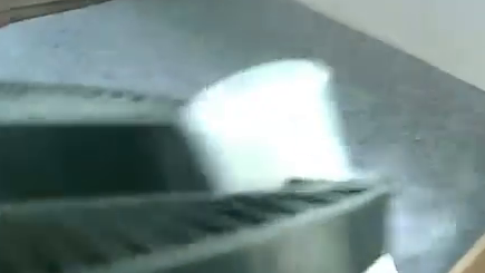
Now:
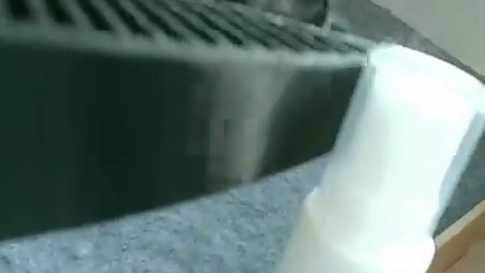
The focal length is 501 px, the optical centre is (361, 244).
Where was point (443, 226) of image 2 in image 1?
[462, 249]
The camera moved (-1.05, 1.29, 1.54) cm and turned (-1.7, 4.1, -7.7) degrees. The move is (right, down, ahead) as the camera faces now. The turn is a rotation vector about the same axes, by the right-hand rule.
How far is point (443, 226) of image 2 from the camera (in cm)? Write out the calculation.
Match in image 1: (462, 249)
Lens distortion: small
With the camera's turn undone = (462, 249) rotated by (1.7, -4.1, 7.7) degrees = (425, 245)
Disparity in y = 245 − 226 = 19 px
Pixels from centre = 245 − 244 = 1 px
Depth = (focal length × move down − pixels from centre × move ahead) ÷ disparity = (501 × 1.29 − 1 × 1.54) ÷ 19 = (646.29 − 1.54) ÷ 19 = 644.75 ÷ 19 = 33.9 cm
